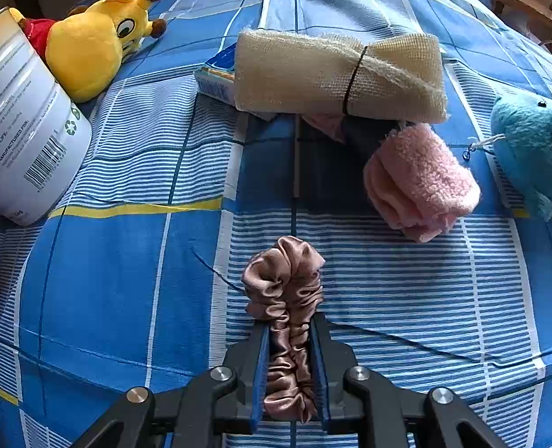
1. Tell me the distance between the pink-brown scrunchie at pixel x=285, y=297 and the spot at x=211, y=408.
Around 58 mm
2. Can you tell me whether the pink towel roll at pixel x=419, y=182 or the bed at pixel x=115, y=271 is closer to the camera?
The pink towel roll
3. Estimate the camera's range to the beige cloth roll at pixel x=340, y=75.
Around 112 mm
4. Find which of the spot at x=499, y=396 and the spot at x=211, y=408 lies farther from the camera.
The spot at x=499, y=396
5. Is the spot at x=226, y=90 further away from the camera than the spot at x=410, y=350? Answer yes or no.
Yes
6. farther from camera: the spot at x=342, y=380 or the spot at x=419, y=196?
The spot at x=419, y=196
